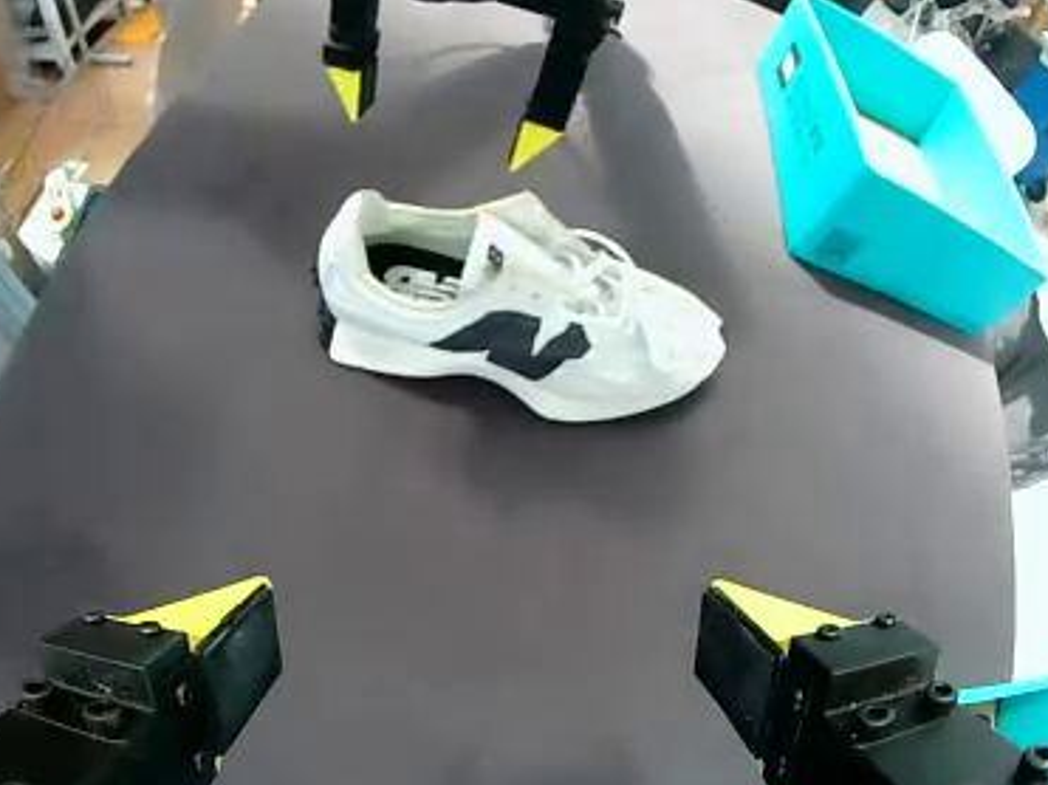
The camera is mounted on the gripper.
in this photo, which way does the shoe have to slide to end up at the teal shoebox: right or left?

right

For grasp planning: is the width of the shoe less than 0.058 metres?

no

